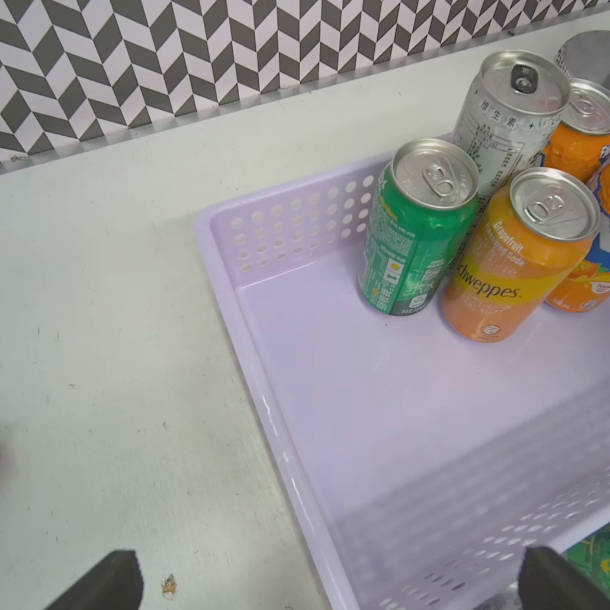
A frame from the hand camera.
Suppose you tipped the photo onto its side so its top edge faced right. Which of the green can at (424, 207) or the silver-white can at (515, 103) would sit nearer the left edge?
A. the green can B. the silver-white can
A
If the photo were flipped vertically, which side would the green can at (424, 207) be on, right or left?
A. left B. right
B
